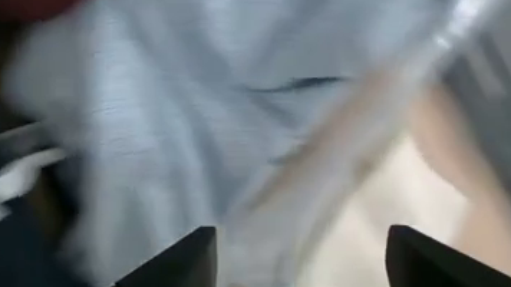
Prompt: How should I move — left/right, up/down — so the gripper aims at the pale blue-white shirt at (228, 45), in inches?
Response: 1.3 in left, 1.3 in up

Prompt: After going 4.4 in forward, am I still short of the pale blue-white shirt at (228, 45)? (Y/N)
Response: Y

